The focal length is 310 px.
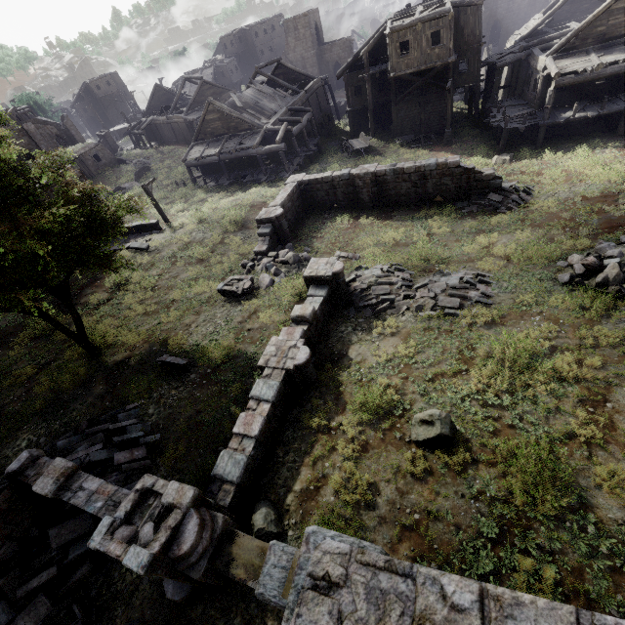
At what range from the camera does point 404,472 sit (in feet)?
24.9

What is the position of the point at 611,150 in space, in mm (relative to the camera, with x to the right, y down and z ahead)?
(18603, -10045, 19422)

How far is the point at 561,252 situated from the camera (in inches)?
504

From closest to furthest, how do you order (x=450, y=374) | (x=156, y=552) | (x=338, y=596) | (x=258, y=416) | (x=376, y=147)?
1. (x=338, y=596)
2. (x=156, y=552)
3. (x=258, y=416)
4. (x=450, y=374)
5. (x=376, y=147)

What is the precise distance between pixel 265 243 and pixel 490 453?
14837 millimetres

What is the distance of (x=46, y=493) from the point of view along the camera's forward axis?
23.4 feet

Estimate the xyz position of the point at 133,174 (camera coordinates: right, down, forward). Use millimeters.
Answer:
(-20823, -16057, 36312)

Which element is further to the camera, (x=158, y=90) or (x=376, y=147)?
(x=158, y=90)

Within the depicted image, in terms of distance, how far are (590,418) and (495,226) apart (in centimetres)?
1184

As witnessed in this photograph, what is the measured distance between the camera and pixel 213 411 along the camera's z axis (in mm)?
10883

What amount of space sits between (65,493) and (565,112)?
33.1 metres

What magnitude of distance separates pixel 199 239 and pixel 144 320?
771 cm

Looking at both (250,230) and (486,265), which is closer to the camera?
(486,265)

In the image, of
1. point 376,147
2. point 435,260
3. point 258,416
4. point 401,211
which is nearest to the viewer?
point 258,416

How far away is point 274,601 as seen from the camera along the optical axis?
4.83m

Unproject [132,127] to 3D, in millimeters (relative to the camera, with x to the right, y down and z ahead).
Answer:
(-27207, -27944, 47188)

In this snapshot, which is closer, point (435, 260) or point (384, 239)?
point (435, 260)

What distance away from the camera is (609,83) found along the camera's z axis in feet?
69.8

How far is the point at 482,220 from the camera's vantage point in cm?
1694

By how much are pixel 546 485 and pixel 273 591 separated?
555 cm

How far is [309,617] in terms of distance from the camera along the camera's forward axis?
91.8 inches

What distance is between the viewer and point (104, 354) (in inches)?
563

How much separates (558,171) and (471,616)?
24.2 meters
